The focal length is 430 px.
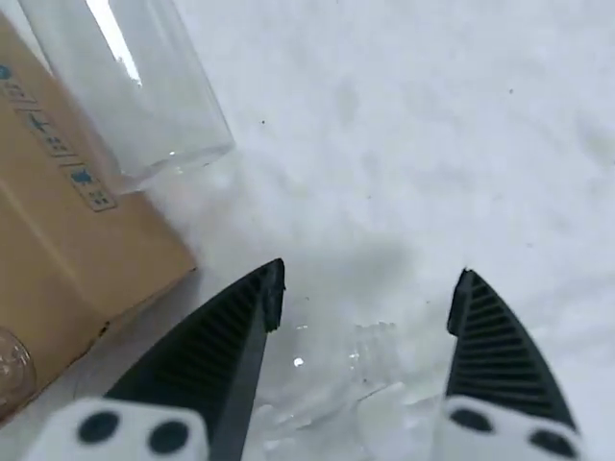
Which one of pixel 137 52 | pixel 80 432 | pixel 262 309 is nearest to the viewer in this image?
pixel 80 432

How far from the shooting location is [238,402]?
0.095m

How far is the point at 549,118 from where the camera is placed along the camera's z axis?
15.6 centimetres

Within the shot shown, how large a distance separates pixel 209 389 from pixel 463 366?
0.054m

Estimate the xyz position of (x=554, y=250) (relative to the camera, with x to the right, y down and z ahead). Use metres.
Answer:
(0.089, 0.007, 0.162)

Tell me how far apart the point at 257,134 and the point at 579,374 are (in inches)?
6.22

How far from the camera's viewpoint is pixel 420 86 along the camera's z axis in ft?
0.533

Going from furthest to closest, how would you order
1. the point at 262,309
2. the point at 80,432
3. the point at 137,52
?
the point at 137,52, the point at 262,309, the point at 80,432

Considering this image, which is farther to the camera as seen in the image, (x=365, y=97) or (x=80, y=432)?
(x=365, y=97)

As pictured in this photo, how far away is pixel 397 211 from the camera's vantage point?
0.564ft

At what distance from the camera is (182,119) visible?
0.173 meters

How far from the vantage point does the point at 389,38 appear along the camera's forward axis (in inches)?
6.36

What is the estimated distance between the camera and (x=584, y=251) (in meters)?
0.160

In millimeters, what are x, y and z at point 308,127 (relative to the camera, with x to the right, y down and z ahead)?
(-3, -41, 172)

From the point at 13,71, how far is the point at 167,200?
75 millimetres

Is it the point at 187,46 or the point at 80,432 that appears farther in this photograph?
the point at 187,46

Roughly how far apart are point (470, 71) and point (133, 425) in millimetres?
152

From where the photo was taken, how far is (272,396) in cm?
19.8

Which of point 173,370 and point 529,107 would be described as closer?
point 173,370

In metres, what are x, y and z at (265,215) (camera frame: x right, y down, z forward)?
(-0.021, -0.006, 0.183)

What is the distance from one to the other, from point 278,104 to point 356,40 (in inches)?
1.49

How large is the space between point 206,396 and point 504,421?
0.183 feet

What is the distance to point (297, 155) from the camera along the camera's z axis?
6.89 inches
